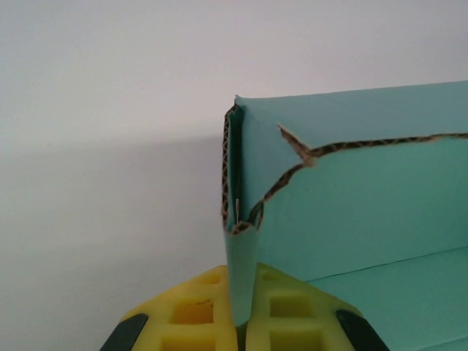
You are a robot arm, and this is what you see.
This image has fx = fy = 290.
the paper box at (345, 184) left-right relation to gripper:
right
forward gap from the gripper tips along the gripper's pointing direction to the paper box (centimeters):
4.2
